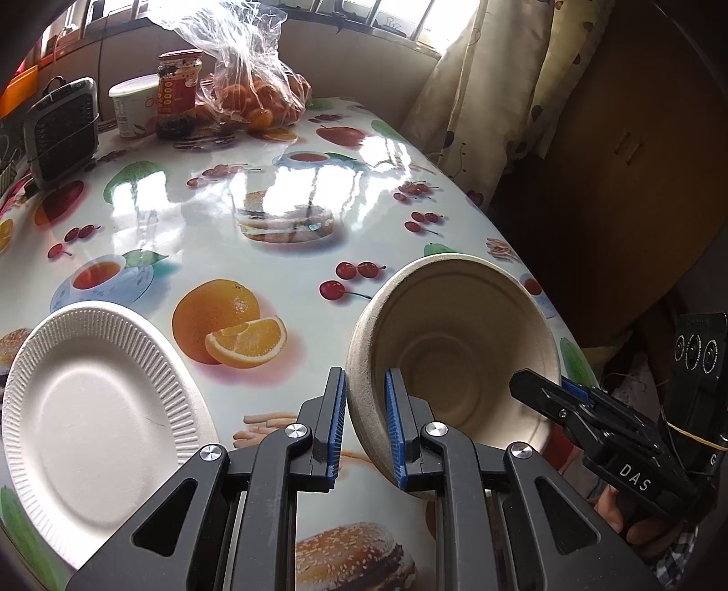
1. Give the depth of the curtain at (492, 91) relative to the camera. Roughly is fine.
41 centimeters
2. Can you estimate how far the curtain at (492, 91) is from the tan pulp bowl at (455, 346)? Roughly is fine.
57 centimeters
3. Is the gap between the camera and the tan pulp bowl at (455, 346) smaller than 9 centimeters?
no
